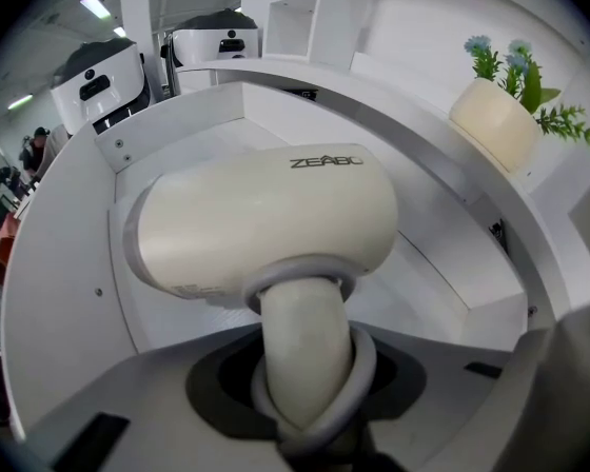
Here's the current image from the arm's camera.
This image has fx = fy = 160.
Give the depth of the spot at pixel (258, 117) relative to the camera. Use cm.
26.8 cm
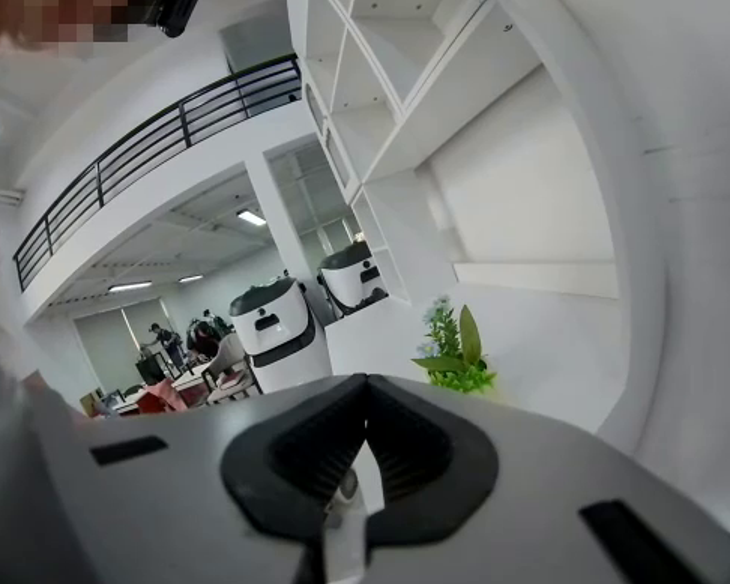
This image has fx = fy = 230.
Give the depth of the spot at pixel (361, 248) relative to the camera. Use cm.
156.7 cm
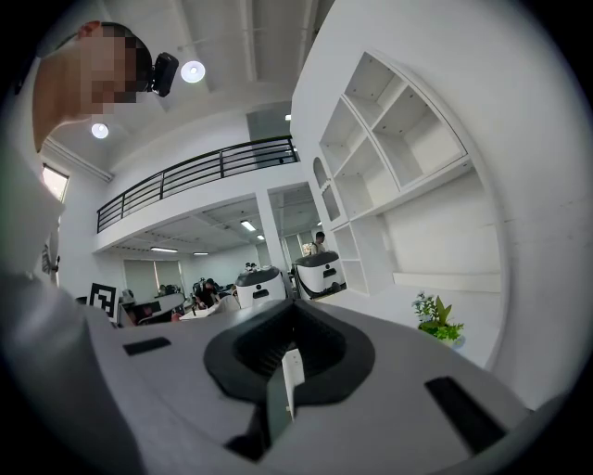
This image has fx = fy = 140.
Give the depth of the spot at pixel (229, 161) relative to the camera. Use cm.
253.6 cm
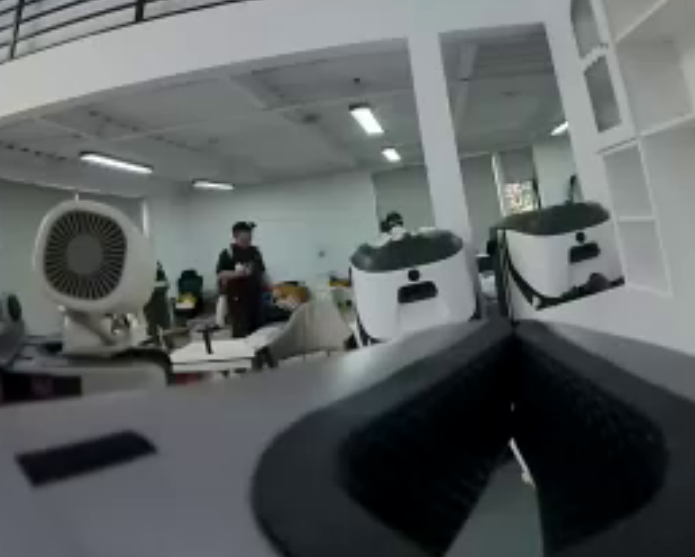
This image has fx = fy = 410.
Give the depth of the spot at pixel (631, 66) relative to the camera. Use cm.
89.0 cm
